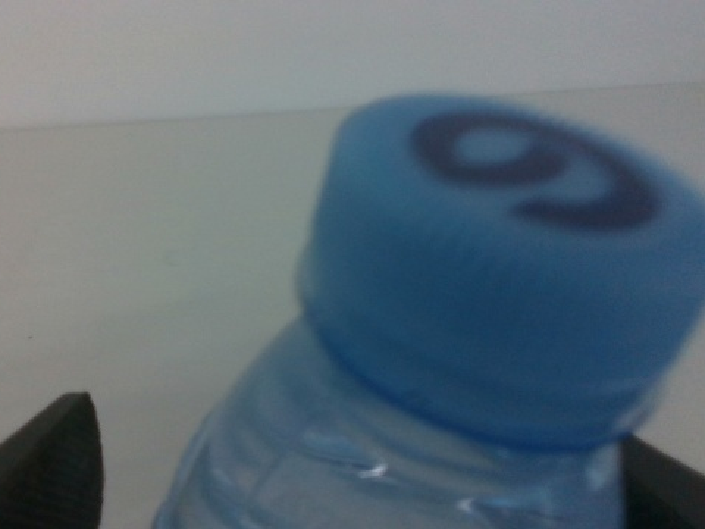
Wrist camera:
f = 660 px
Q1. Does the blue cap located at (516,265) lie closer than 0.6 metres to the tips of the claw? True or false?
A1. True.

